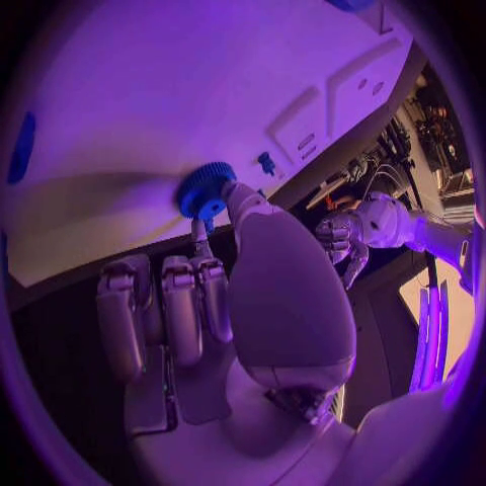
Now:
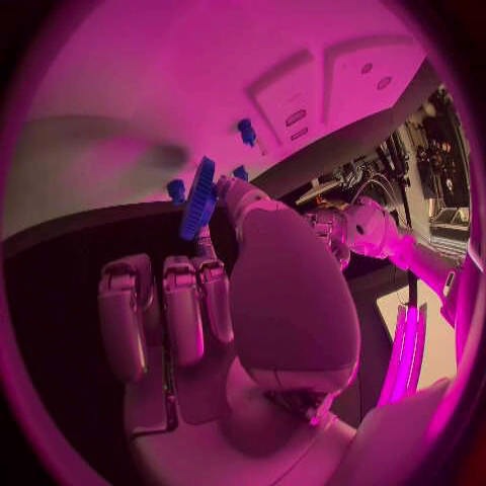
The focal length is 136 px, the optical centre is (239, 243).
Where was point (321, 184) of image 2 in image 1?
[329, 184]
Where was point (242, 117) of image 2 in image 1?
[262, 152]
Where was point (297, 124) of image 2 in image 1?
[307, 145]
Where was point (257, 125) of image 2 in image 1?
[274, 155]
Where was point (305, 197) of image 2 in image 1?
[315, 201]
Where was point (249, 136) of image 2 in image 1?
[269, 166]
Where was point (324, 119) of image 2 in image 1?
[329, 133]
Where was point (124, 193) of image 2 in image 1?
[158, 233]
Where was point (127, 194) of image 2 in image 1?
[160, 233]
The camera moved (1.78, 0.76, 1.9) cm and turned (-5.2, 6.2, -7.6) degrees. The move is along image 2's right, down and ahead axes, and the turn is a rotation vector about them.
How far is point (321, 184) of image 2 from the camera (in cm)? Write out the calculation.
In image 1: (329, 184)
Lens distortion: too large to triangulate
Depth by eye ≈ 132.3 cm
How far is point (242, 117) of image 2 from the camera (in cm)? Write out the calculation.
In image 1: (262, 152)
Lens distortion: too large to triangulate
Depth by eye ≈ 10.4 cm
